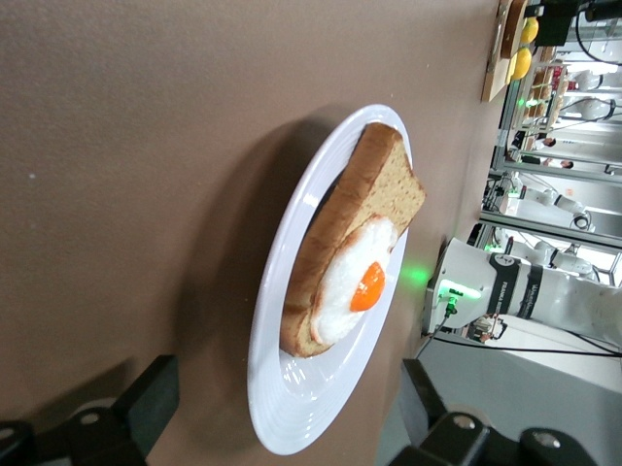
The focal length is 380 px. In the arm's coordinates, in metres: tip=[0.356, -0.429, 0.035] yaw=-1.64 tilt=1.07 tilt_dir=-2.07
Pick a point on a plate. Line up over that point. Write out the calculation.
Plate: at (296, 393)
Going straight down, the gripper lands at: (266, 368)
Offset right in the image ≈ 0.035 m
Offset up in the image ≈ -0.057 m
Image right, in the arm's axes = (cos(yaw), sin(yaw)) = (cos(-1.64), sin(-1.64)) = (-0.069, -0.998)
Image up, in the arm's axes = (-sin(yaw), cos(yaw)) = (0.998, -0.069)
Move = offset right × image right + offset up × image up = 0.035 × (-0.069, -0.998) + (-0.057) × (0.998, -0.069) = (-0.059, -0.031) m
New position = tip + move = (0.356, -0.429) + (-0.059, -0.031) = (0.297, -0.460) m
Length of the move = √((-0.059)² + (-0.031)²) = 0.067 m
Lined up already (within 0.02 m)? 0.067 ≥ 0.02, so no
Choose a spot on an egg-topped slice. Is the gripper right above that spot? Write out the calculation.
Egg-topped slice: at (351, 286)
Going straight down, the gripper lands at: (266, 368)
Offset right in the image ≈ 0.071 m
Offset up in the image ≈ 0.005 m
Image right, in the arm's axes = (cos(yaw), sin(yaw)) = (cos(-1.64), sin(-1.64)) = (-0.069, -0.998)
Image up, in the arm's axes = (-sin(yaw), cos(yaw)) = (0.998, -0.069)
Move = offset right × image right + offset up × image up = 0.071 × (-0.069, -0.998) + 0.005 × (0.998, -0.069) = (0.000, -0.071) m
New position = tip + move = (0.356, -0.429) + (0.000, -0.071) = (0.356, -0.500) m
Length of the move = √(0.000² + (-0.071)²) = 0.071 m
Lined up (within 0.02 m)? 0.071 ≥ 0.02, so no
